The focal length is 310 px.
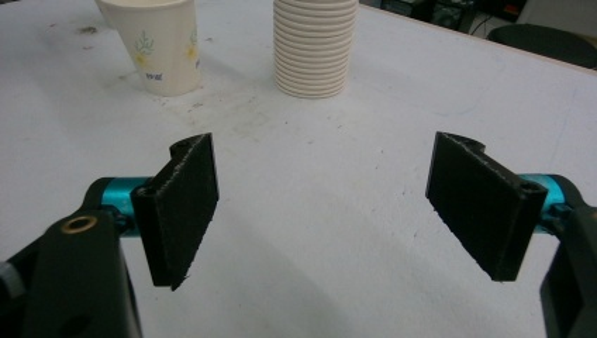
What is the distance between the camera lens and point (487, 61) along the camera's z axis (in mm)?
354

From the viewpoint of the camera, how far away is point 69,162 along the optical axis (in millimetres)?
217

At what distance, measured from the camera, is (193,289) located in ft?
0.511

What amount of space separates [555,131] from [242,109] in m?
0.271

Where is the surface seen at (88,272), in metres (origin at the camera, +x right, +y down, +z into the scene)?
(-0.037, 0.019, 0.054)

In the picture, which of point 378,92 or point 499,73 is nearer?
point 378,92

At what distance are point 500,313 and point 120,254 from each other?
0.568ft

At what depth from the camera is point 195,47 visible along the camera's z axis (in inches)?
10.54

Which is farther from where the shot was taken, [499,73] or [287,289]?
[499,73]

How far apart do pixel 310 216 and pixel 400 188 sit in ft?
0.220

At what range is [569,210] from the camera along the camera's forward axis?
0.242 ft

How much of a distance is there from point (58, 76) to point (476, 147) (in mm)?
368

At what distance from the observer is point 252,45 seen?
36.3 centimetres

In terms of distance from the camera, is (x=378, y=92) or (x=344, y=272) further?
(x=378, y=92)

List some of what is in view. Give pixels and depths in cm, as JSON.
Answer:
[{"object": "floral cup", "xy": [159, 45], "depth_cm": 24.3}]

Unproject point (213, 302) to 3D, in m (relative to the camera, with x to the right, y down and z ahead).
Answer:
(-0.042, 0.066, 0.152)

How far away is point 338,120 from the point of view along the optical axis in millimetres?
262

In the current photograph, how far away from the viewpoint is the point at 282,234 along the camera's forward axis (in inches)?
7.10
